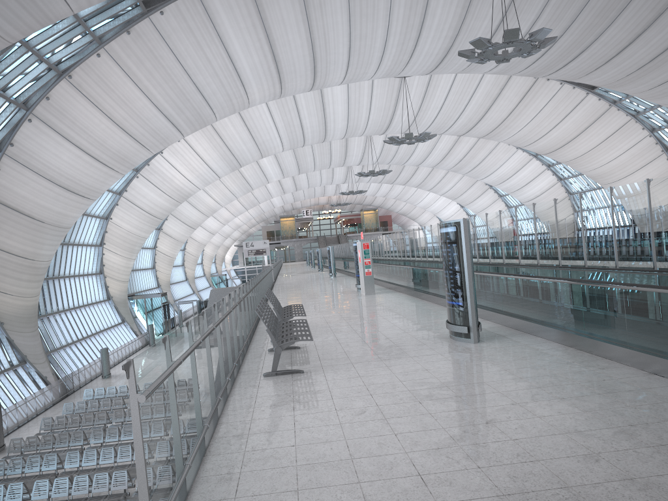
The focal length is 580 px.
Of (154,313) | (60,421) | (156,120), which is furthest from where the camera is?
(154,313)

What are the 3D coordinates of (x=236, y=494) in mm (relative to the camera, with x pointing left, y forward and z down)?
(653, 3876, 1637)

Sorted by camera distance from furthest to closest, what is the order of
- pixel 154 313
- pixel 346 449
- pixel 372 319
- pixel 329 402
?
1. pixel 154 313
2. pixel 372 319
3. pixel 329 402
4. pixel 346 449

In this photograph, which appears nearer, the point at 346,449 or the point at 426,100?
the point at 346,449

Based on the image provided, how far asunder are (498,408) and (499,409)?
64 mm

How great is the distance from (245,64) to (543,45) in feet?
45.8

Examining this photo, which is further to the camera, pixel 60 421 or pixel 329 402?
pixel 60 421

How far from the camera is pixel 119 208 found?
45329 millimetres

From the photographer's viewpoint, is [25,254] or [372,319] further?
[25,254]

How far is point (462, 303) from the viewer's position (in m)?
8.79

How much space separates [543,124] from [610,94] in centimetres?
571

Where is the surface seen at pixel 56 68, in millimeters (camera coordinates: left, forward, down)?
(11599, 24175, -7619)

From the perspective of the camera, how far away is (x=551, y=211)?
1148 centimetres

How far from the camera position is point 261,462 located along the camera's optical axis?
445cm

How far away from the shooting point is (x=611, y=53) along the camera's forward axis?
1267 inches

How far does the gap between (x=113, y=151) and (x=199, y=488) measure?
28.6m

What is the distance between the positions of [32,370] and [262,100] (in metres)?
19.6

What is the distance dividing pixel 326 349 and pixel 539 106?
43.8m

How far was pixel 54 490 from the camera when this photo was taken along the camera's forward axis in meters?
16.1

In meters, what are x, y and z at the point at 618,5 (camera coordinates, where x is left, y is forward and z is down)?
(-14.15, 28.75, -12.17)

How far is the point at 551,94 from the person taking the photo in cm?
4612

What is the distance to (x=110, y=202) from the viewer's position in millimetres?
43771

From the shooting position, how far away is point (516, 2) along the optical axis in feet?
93.4
